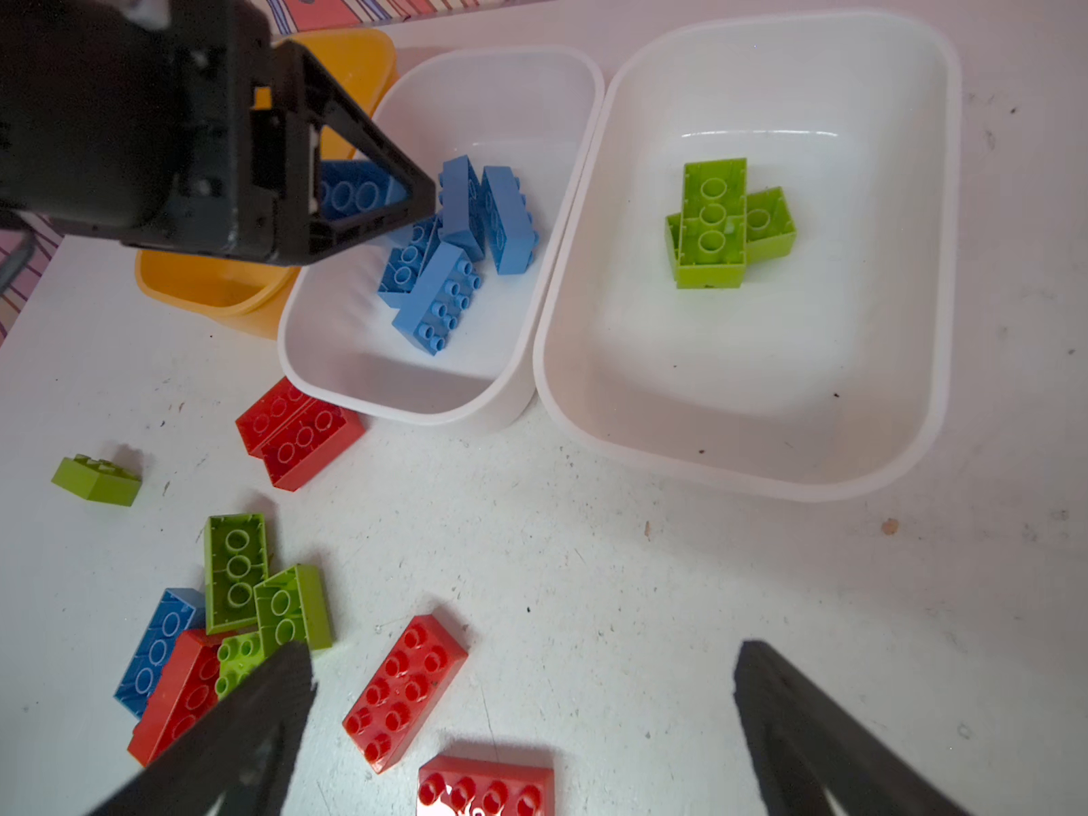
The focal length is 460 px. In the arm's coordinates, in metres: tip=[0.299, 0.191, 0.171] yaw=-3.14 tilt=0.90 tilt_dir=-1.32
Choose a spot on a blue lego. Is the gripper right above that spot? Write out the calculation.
Blue lego: pixel (178, 613)
Where the gripper would land: (606, 632)
Gap right in the image ≈ -0.270 m
Gap up in the image ≈ 0.010 m
Image right, in the arm's axes = (cos(yaw), sin(yaw)) = (cos(-3.14), sin(-3.14)) = (-1.000, -0.002)
Image up, in the arm's axes = (-sin(yaw), cos(yaw)) = (0.002, -1.000)
Move = gap right * image right + gap up * image up = -0.270 * (-1.000, -0.002) + 0.010 * (0.002, -1.000) = (0.270, -0.009) m
Target = tip + move = (0.299, 0.191) + (0.270, -0.009) = (0.569, 0.182) m
Length of the move = sqrt(0.270^2 + (-0.009)^2) = 0.270 m
Lined up (within 0.02 m)? 0.270 >= 0.02, so no
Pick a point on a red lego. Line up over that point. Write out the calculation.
Red lego: pixel (404, 689)
Where the gripper would land: (606, 632)
Gap right in the image ≈ -0.101 m
Gap up in the image ≈ -0.024 m
Image right, in the arm's axes = (cos(yaw), sin(yaw)) = (cos(-3.14), sin(-3.14)) = (-1.000, -0.002)
Image up, in the arm's axes = (-sin(yaw), cos(yaw)) = (0.002, -1.000)
Move = gap right * image right + gap up * image up = -0.101 * (-1.000, -0.002) + (-0.024) * (0.002, -1.000) = (0.101, 0.024) m
Target = tip + move = (0.299, 0.191) + (0.101, 0.024) = (0.400, 0.215) m
Length of the move = sqrt(0.101^2 + 0.024^2) = 0.104 m
Already lined up (within 0.02 m)? 0.104 >= 0.02, so no
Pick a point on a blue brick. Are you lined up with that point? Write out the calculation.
Blue brick: pixel (509, 222)
Where the gripper would land: (606, 632)
Gap right in the image ≈ -0.039 m
Gap up in the image ≈ 0.225 m
Image right, in the arm's axes = (cos(yaw), sin(yaw)) = (cos(-3.14), sin(-3.14)) = (-1.000, -0.002)
Image up, in the arm's axes = (-sin(yaw), cos(yaw)) = (0.002, -1.000)
Move = gap right * image right + gap up * image up = -0.039 * (-1.000, -0.002) + 0.225 * (0.002, -1.000) = (0.039, -0.225) m
Target = tip + move = (0.299, 0.191) + (0.039, -0.225) = (0.338, -0.034) m
Length of the move = sqrt(0.039^2 + (-0.225)^2) = 0.228 m
Lined up (within 0.02 m)? 0.228 >= 0.02, so no
